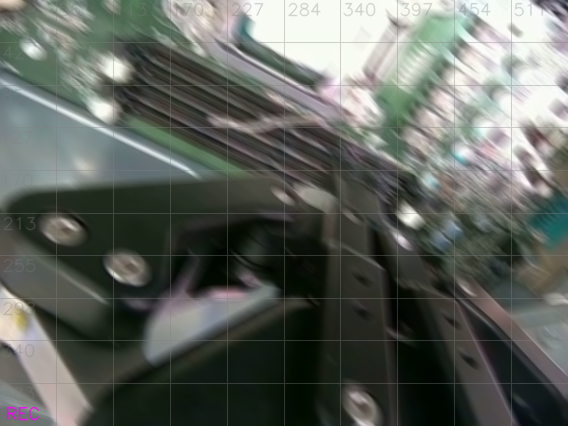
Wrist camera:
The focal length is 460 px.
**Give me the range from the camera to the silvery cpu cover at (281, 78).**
approximately 0.201 m

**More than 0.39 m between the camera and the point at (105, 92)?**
no

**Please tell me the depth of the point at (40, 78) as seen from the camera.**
approximately 0.216 m

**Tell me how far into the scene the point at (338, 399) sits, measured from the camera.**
approximately 0.062 m

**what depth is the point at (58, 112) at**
approximately 0.218 m

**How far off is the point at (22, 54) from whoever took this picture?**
approximately 0.211 m

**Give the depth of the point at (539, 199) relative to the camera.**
approximately 0.222 m

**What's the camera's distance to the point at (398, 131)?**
approximately 0.211 m

